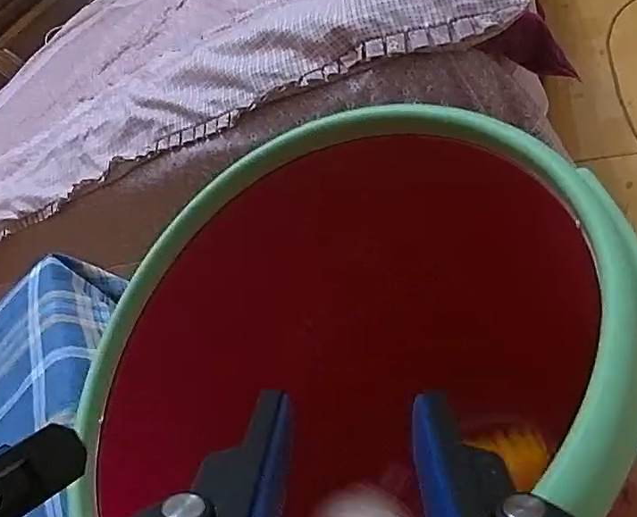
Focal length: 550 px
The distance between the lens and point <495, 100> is 58.9 centimetres.
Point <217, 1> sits 112.2 centimetres from the camera.
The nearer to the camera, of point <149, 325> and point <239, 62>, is point <149, 325>.
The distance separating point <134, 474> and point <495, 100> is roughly 53.8 centimetres.
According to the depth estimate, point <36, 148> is 110.4 centimetres from the camera.
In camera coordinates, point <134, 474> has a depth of 23.5 centimetres.
